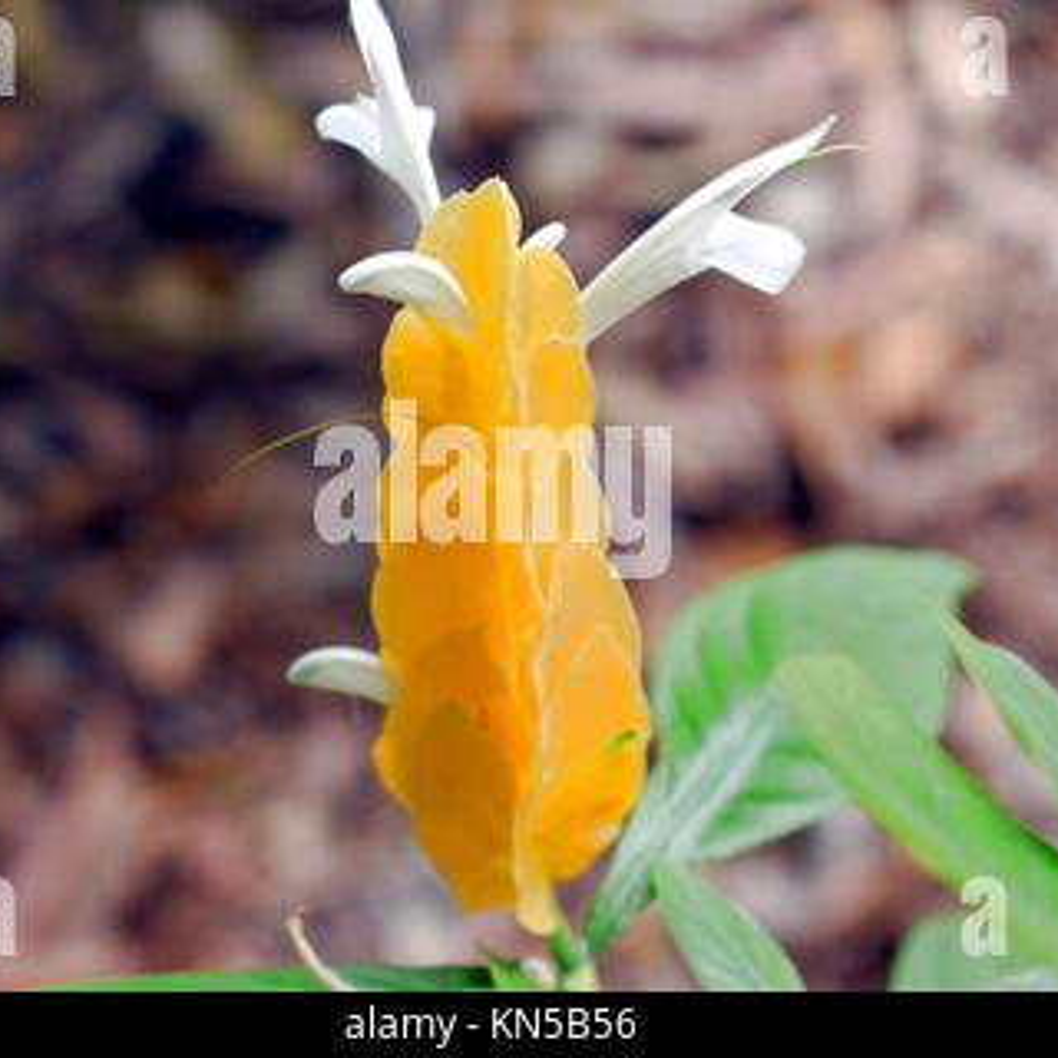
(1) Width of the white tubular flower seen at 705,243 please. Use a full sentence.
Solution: The white tubular flower seen at 705,243 is roughly 1.7cm across.
